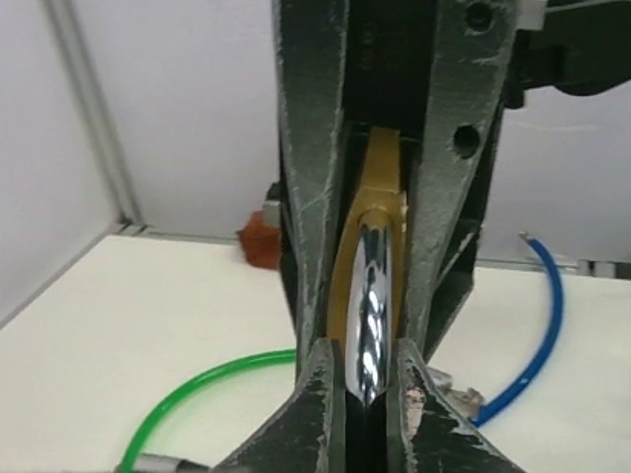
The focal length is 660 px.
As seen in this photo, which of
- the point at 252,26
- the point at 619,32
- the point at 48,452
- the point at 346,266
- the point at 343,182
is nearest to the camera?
the point at 346,266

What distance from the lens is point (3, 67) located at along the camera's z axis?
2.614 feet

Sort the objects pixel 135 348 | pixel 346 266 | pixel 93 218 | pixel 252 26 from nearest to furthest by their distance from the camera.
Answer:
pixel 346 266, pixel 135 348, pixel 252 26, pixel 93 218

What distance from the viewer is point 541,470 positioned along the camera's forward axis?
49.3 centimetres

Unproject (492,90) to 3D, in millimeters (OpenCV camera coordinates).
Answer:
(48, -39, 176)

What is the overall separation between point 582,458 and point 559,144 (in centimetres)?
36.5

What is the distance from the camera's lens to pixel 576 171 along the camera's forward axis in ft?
2.403

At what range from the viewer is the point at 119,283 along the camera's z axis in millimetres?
814

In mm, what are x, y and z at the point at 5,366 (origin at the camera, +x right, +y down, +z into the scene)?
(-317, 136, 705)

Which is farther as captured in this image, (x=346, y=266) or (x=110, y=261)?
(x=110, y=261)

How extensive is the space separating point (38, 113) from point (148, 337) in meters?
0.331

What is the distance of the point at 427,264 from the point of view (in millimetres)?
173

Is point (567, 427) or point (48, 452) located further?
point (48, 452)

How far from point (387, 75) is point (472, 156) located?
37 mm

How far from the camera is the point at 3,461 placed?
59.2 centimetres

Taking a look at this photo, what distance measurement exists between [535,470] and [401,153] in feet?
1.291

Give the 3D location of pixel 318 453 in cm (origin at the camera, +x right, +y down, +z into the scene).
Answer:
(0.1, 2.7, 8.2)

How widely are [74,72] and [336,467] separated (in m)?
0.894

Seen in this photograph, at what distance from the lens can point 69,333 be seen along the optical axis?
0.739m

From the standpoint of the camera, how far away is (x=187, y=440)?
579 millimetres

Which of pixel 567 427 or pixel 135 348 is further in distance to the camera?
pixel 135 348

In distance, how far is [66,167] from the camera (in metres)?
0.896

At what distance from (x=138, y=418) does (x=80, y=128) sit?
1.502 feet
